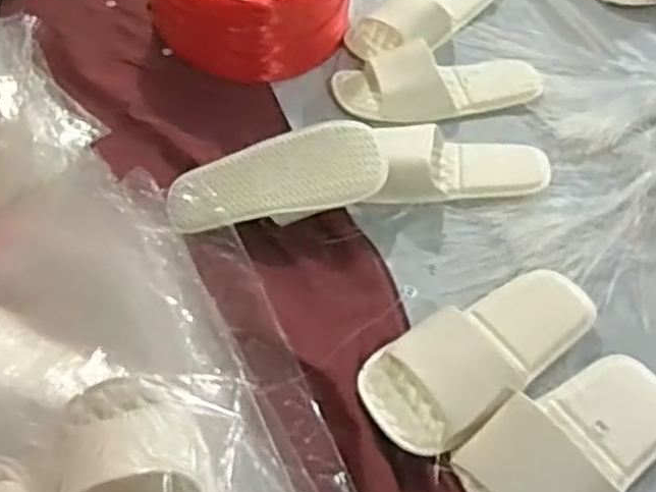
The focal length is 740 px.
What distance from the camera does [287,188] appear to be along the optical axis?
721mm

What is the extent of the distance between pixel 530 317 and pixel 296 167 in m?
0.26

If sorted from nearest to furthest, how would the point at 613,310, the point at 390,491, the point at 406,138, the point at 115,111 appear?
the point at 390,491 < the point at 613,310 < the point at 406,138 < the point at 115,111

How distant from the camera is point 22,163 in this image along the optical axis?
0.74m

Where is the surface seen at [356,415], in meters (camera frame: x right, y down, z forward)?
(0.021, 0.133, 0.612)

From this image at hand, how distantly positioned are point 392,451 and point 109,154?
0.43m

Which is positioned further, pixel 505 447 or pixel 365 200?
pixel 365 200

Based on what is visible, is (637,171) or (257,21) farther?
(257,21)

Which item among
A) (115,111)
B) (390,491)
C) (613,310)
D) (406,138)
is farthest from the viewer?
(115,111)

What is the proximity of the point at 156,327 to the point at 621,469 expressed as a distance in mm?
374

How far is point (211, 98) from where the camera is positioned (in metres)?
0.91

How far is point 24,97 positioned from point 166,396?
1.421ft

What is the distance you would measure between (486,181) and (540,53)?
0.842 feet

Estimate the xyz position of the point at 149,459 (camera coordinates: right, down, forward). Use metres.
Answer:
(-0.116, 0.137, 0.487)

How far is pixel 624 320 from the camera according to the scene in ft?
2.26

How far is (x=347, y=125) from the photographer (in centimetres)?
76.0

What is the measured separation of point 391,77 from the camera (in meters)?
0.85

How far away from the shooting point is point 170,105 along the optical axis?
88.2 cm

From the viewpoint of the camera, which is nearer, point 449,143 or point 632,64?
point 449,143

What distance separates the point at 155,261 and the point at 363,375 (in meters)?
0.20

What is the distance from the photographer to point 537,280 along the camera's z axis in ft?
2.31

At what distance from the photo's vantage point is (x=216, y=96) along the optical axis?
2.991ft

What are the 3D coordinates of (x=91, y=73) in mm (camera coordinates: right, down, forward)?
(-293, -213, 882)
